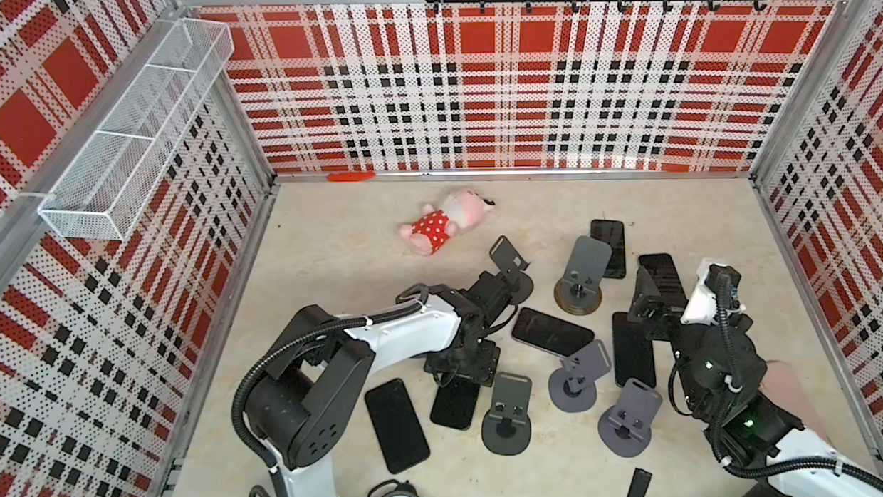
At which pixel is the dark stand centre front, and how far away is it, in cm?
(505, 430), 85.9 cm
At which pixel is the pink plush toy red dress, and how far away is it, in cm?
(457, 210), 106.9 cm
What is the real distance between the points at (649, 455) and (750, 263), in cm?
46.5
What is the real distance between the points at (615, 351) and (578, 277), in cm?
14.6
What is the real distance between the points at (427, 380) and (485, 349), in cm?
14.6
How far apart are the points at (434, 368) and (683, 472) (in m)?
0.424
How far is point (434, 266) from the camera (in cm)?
107.2
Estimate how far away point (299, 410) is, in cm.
48.3
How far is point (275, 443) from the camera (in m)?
0.489
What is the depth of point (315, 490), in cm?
58.5
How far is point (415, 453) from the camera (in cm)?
83.4
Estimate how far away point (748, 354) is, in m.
0.578
